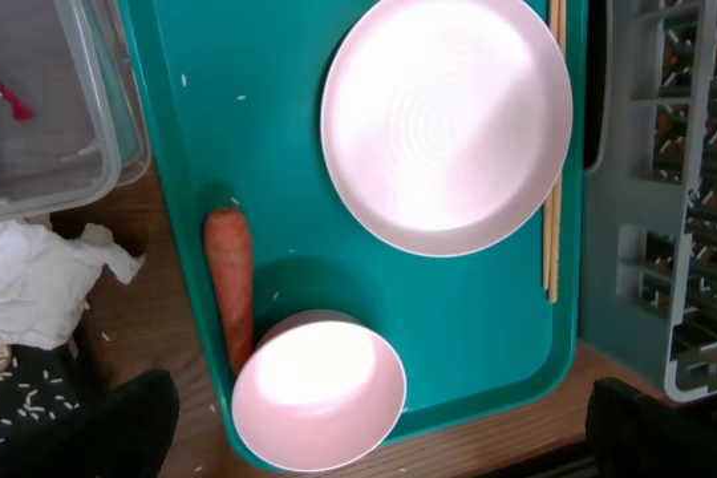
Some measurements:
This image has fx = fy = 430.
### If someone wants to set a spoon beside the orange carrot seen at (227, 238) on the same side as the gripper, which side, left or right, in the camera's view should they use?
right

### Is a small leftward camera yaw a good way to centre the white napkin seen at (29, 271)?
yes

